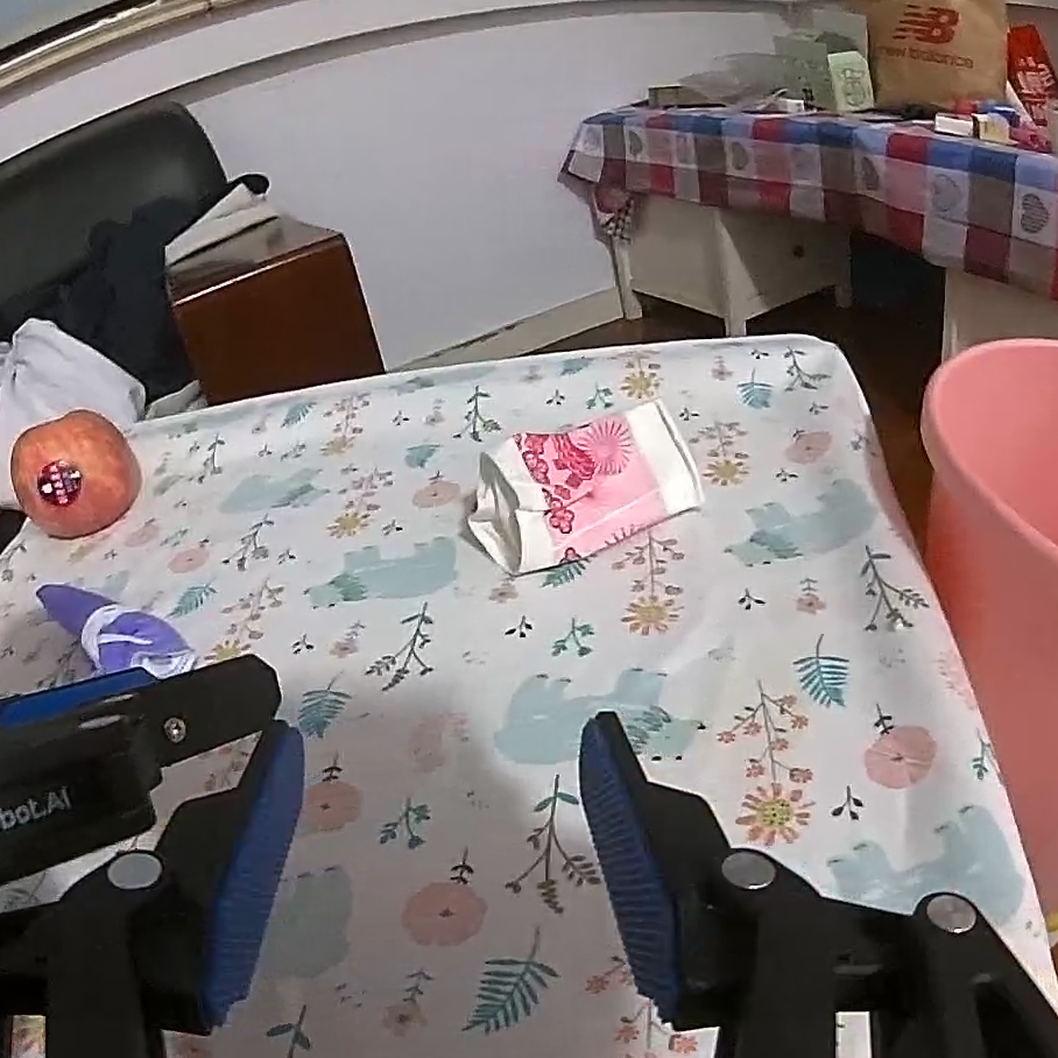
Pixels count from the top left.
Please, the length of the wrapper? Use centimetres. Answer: 9.7 cm
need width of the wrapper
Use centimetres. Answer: 5.3 cm
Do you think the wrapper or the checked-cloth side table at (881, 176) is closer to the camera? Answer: the wrapper
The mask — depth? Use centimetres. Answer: 27.8 cm
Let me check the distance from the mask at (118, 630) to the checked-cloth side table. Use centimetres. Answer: 114.9 cm
